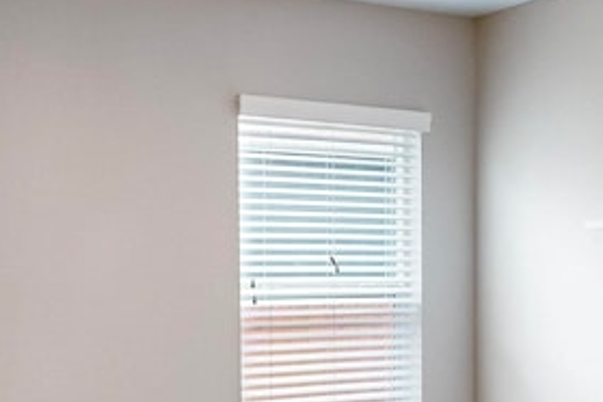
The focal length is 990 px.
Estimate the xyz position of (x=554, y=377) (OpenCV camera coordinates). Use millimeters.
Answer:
(1008, 702, 3835)

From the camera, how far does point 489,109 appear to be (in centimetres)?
428

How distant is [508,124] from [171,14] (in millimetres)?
1442

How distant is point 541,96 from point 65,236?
75.5 inches

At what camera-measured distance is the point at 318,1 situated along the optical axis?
13.3 ft

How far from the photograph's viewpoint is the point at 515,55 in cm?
414

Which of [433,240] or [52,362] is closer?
[52,362]

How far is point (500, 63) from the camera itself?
166 inches

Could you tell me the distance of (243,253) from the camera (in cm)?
388

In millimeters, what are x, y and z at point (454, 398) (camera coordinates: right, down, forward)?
(671, 867, 4249)

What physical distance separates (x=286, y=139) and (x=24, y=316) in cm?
120

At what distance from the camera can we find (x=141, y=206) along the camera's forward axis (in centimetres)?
368

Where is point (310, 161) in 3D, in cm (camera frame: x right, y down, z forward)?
(4, -16, 403)

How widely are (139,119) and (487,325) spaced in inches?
67.1

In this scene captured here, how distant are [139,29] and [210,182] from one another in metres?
0.61

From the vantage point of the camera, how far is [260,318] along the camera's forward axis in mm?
3905

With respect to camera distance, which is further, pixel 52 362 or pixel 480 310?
pixel 480 310

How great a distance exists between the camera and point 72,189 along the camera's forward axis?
3576mm

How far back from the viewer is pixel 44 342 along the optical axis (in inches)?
138

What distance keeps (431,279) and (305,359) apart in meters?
0.67
